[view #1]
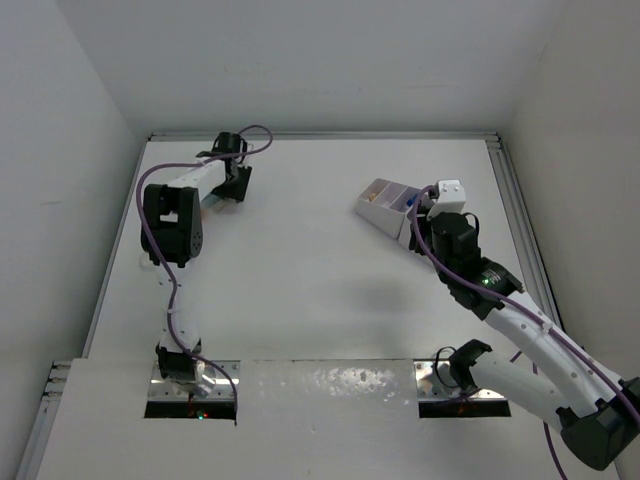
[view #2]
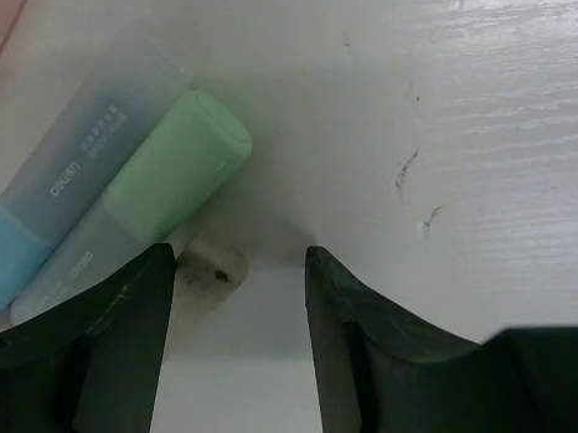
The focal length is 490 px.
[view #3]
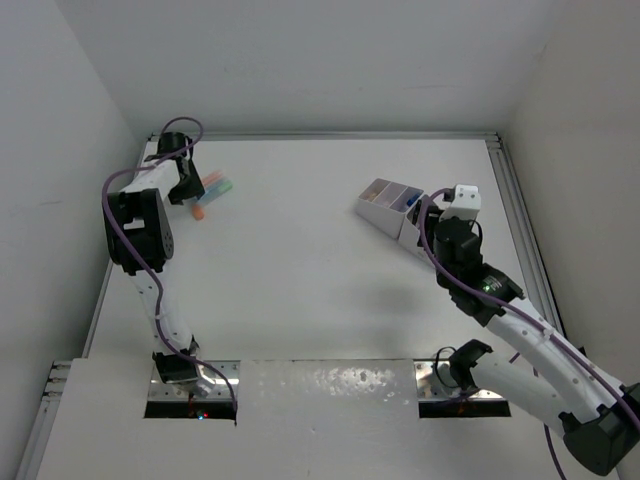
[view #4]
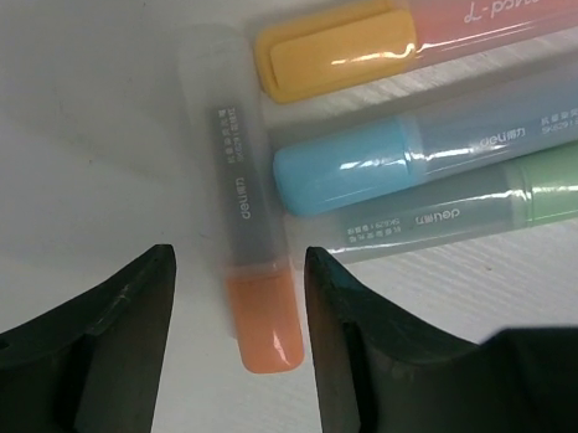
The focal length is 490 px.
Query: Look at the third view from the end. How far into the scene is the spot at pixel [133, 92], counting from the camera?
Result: 5.0 inches
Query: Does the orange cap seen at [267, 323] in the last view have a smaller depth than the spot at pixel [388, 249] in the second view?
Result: Nope
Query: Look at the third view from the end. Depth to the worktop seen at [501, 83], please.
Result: 4.8 inches
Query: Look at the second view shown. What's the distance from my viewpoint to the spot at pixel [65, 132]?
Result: 5.3 inches
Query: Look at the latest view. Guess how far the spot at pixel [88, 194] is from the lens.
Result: 6.6 inches
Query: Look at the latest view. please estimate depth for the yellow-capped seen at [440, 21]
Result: 5.4 inches
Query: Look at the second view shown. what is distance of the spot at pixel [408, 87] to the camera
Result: 4.9 inches
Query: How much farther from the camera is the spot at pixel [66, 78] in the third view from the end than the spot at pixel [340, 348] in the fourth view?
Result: 1.9 inches
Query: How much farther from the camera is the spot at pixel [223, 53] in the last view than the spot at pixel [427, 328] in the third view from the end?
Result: 2.5 inches
